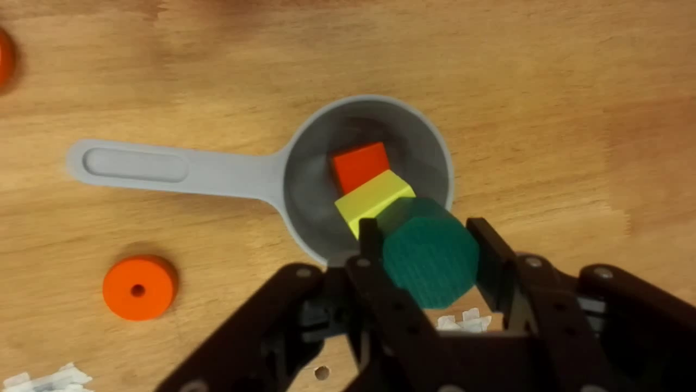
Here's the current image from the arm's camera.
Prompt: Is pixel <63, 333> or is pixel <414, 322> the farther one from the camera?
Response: Pixel <63, 333>.

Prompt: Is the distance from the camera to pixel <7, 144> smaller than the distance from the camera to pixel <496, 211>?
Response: Yep.

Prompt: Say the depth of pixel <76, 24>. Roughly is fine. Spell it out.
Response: Eight inches.

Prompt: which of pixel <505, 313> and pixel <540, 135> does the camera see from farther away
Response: Pixel <540, 135>.

